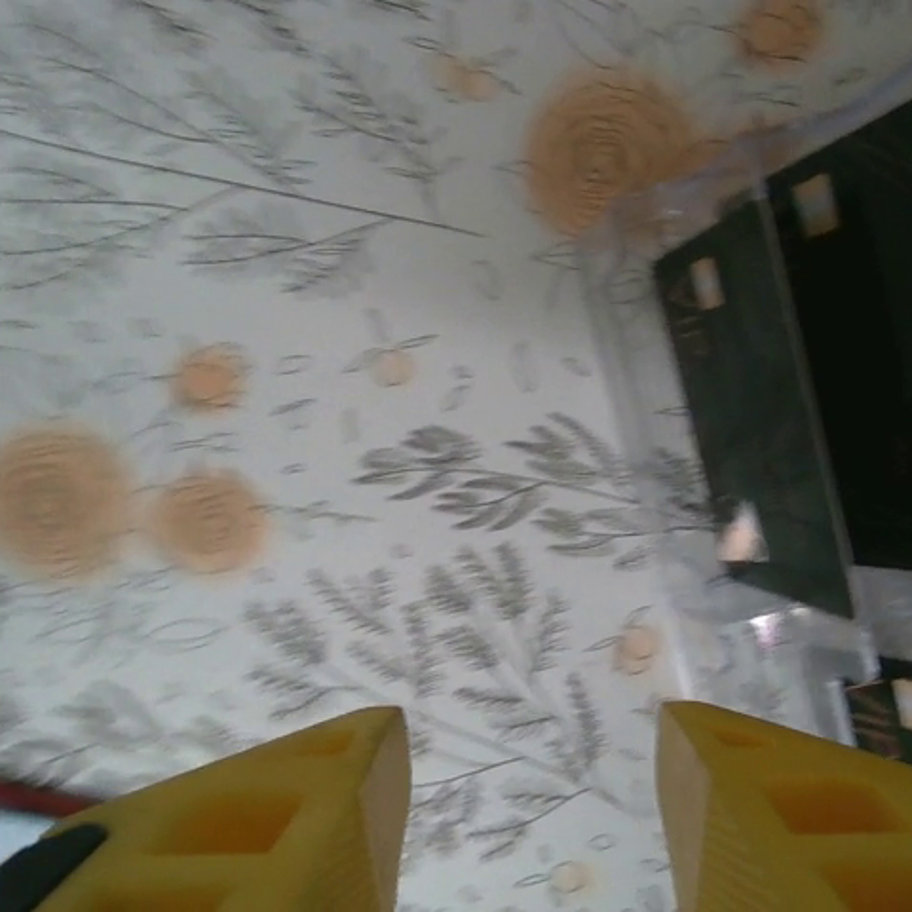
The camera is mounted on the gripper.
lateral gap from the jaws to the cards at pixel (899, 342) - Right: 2.7 inches.
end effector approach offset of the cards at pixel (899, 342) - 2.4 inches.
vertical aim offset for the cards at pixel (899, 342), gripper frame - Up: 1.3 inches.
